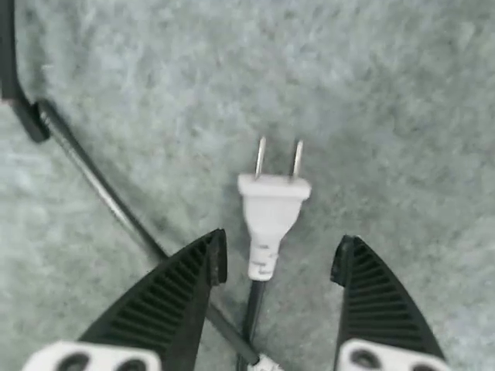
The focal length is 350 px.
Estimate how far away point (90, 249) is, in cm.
13.2
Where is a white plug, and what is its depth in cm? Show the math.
Pixel: (274, 197)
Edges: (244, 211), (301, 204)
Size in the image = sqrt((301 - 244)^2 + (211 - 204)^2) = 57 px
Real size ≈ 2.1 cm
Distance from the camera = focal length * real size / size in the image = 350 * 2.1 / 57 = 12.9 cm
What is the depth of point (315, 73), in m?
0.117
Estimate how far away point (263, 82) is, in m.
0.117
